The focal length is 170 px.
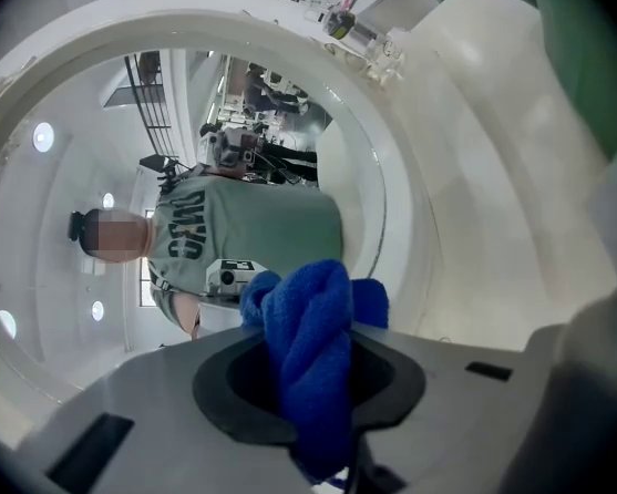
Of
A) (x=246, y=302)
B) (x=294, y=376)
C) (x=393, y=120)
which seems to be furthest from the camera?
(x=393, y=120)

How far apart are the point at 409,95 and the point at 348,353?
1.328 ft

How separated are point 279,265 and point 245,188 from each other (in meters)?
0.273

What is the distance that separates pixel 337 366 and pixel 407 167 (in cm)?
20.6

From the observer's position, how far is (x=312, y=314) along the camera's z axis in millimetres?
78

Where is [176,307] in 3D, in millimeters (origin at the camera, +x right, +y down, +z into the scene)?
(-394, 187, 413)

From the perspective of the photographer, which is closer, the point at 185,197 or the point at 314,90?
the point at 314,90

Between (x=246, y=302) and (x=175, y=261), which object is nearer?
(x=246, y=302)

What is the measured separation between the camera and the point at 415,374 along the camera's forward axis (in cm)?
4.5

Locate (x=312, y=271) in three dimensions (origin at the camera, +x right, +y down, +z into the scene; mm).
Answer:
(2, 13, 89)

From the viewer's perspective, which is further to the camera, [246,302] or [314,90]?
[314,90]

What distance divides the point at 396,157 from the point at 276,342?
221mm

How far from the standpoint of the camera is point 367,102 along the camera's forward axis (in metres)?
0.180

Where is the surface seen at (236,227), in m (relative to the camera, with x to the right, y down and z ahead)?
(-0.212, -0.056, 0.467)

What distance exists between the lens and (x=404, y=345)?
64 millimetres

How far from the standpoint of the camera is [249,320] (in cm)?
9.7

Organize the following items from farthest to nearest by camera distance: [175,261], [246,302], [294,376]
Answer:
1. [175,261]
2. [246,302]
3. [294,376]

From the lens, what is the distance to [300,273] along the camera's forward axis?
0.295 feet

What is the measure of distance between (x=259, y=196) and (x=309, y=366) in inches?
20.30

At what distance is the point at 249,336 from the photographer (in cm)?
7.8

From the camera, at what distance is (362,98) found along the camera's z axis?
0.589 feet

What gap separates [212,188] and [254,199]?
0.145 m

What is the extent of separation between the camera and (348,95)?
0.611 feet
